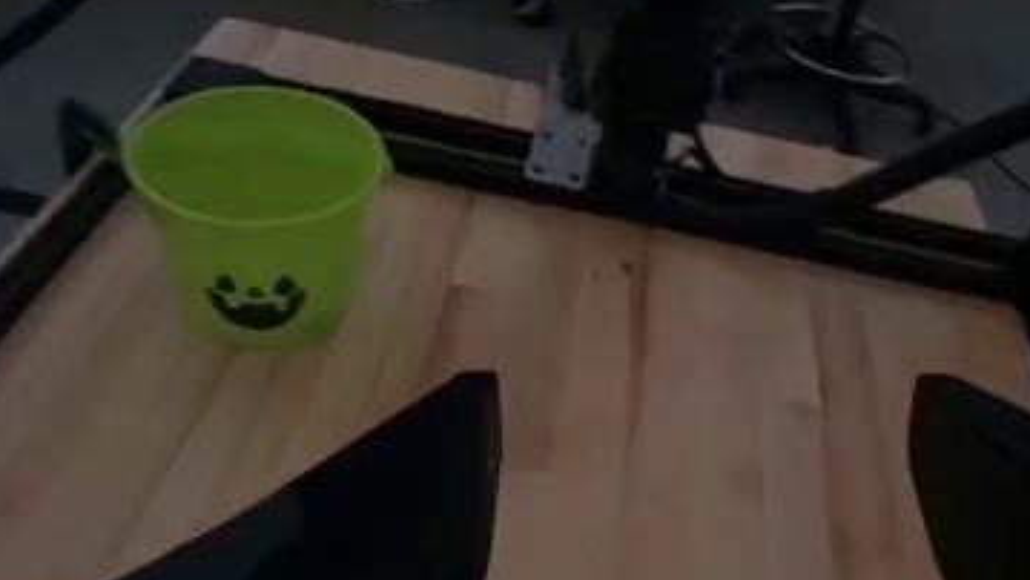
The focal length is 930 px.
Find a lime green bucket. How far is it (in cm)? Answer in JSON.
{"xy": [253, 162], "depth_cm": 62.0}
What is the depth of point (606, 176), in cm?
78.6
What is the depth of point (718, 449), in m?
0.623
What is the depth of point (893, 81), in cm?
278.1
